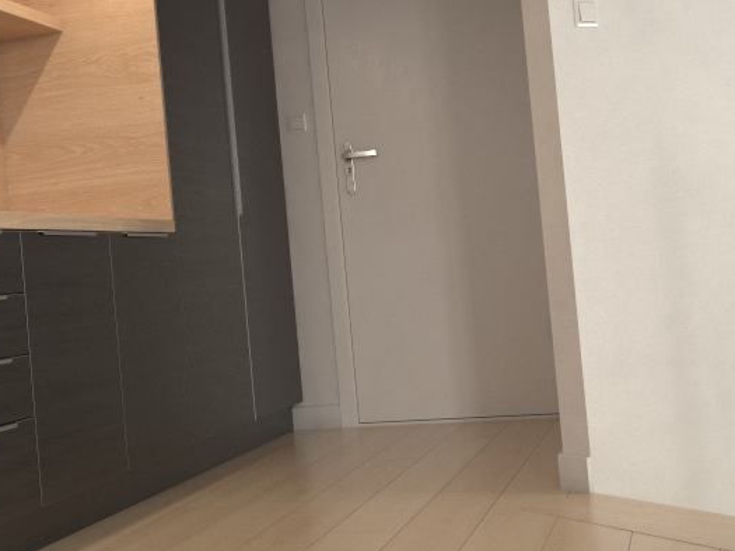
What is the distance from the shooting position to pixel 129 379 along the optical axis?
140 inches

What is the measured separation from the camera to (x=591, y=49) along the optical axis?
11.1ft

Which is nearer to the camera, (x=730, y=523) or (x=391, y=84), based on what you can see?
(x=730, y=523)

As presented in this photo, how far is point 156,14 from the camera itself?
398cm

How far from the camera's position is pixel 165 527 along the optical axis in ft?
10.7

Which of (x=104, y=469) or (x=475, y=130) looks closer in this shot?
(x=104, y=469)

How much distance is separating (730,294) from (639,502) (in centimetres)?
77

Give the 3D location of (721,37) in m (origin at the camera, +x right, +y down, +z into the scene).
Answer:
(1.01, -0.68, 3.62)

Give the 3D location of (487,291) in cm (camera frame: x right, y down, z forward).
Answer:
(47, 6, 497)

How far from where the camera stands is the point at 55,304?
3.17m

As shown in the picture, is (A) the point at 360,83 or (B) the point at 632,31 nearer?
(B) the point at 632,31

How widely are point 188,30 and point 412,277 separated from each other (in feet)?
4.65

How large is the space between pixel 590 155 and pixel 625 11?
0.43 m

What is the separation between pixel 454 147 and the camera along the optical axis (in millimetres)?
4985

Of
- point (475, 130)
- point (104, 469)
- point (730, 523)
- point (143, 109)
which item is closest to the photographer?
point (730, 523)

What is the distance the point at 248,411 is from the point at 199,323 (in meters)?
0.53

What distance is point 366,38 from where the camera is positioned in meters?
5.06

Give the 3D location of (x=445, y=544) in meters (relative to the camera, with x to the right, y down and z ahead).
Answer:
(0.17, 0.60, 2.83)

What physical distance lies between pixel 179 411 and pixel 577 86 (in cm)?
159

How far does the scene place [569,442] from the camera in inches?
133

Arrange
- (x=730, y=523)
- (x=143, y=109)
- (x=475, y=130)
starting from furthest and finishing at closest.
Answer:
(x=475, y=130) > (x=143, y=109) > (x=730, y=523)

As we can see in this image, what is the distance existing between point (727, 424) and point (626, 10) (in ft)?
3.88

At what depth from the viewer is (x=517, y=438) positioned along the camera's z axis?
14.5 ft
